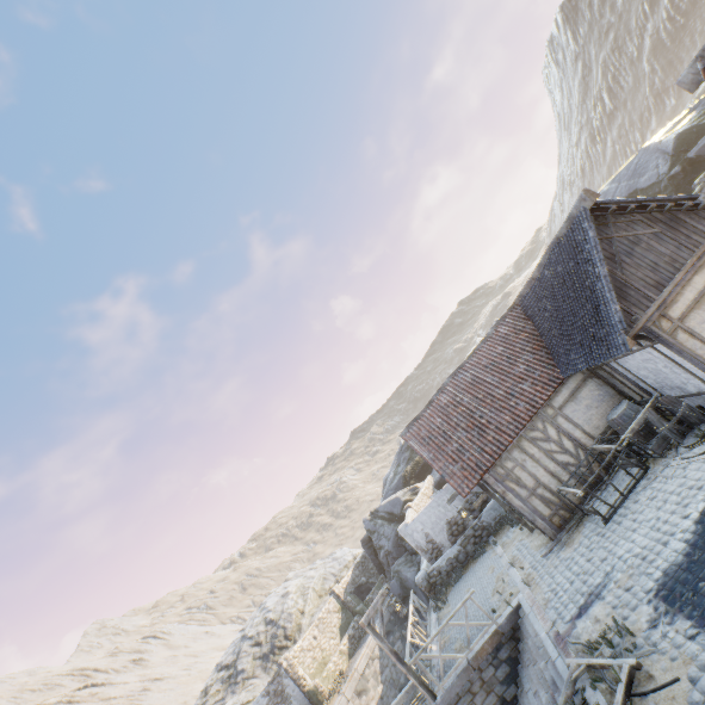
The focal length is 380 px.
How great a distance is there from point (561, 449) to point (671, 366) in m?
4.27

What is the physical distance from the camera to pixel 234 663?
101 ft

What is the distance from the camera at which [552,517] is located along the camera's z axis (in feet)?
40.1

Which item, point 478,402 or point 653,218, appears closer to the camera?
point 653,218

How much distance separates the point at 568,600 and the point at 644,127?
307ft

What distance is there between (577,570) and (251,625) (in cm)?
3396

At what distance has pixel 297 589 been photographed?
34623 mm

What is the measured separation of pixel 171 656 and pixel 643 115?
439ft

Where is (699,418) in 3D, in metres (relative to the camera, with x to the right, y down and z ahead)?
(9.01, 1.70, 9.65)

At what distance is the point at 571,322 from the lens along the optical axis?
11.5 meters

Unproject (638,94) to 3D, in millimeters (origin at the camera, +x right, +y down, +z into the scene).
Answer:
(55274, -49575, 72208)

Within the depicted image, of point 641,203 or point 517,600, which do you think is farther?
point 517,600

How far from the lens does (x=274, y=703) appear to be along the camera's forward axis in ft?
70.6

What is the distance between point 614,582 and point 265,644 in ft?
99.5

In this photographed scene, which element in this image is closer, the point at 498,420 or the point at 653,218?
the point at 653,218

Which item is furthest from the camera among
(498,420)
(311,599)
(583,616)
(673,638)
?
(311,599)

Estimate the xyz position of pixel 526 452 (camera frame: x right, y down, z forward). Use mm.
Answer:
(5908, 3390, 12736)

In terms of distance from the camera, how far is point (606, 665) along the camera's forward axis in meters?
6.83

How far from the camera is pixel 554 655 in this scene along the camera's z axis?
8.39 m

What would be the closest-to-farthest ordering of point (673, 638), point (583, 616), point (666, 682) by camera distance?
point (666, 682), point (673, 638), point (583, 616)

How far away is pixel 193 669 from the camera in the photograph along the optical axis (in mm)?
58377

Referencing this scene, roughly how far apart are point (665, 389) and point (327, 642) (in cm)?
2461

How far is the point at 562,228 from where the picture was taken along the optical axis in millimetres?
10801
